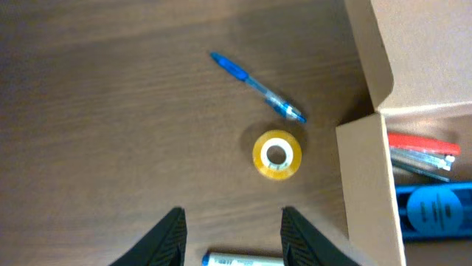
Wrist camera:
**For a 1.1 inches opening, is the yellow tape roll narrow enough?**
Nope.

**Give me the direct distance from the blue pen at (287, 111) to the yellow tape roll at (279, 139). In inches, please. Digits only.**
1.5

